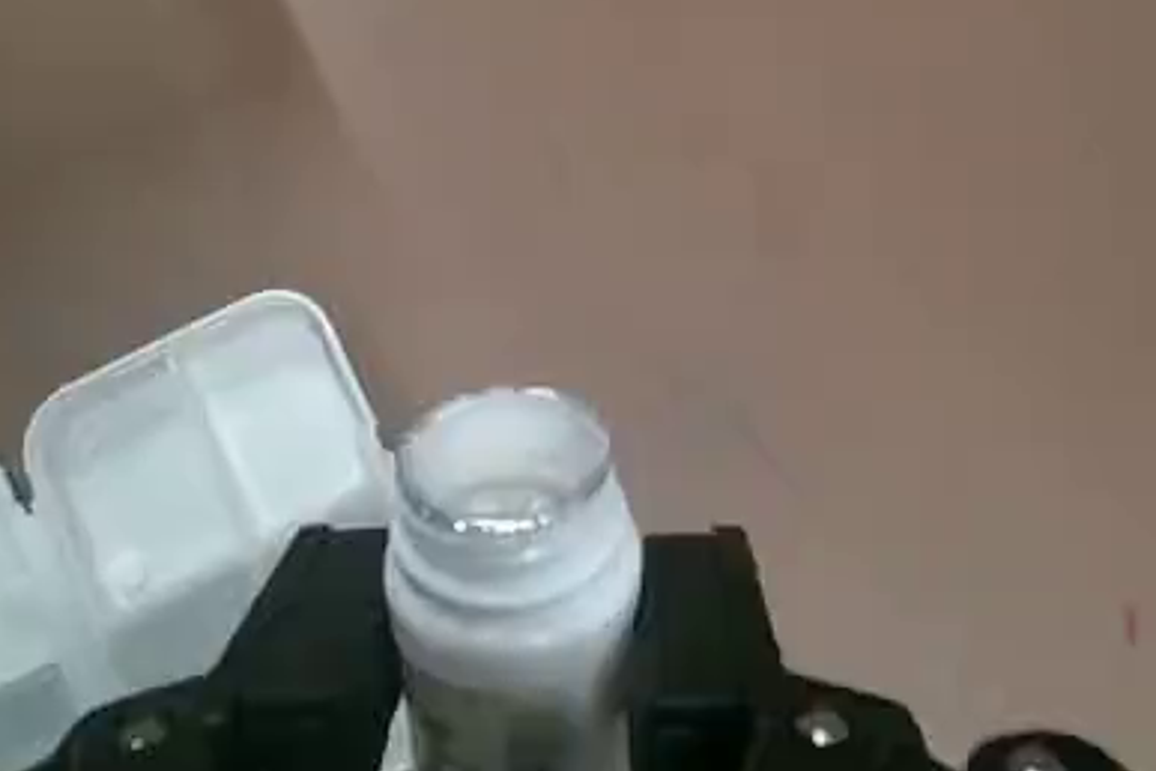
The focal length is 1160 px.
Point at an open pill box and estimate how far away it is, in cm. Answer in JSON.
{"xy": [79, 524], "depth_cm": 25.7}
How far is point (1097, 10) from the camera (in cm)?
35.1
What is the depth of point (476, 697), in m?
0.12
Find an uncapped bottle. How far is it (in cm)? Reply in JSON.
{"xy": [503, 584], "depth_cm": 11.5}
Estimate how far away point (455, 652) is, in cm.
11.7
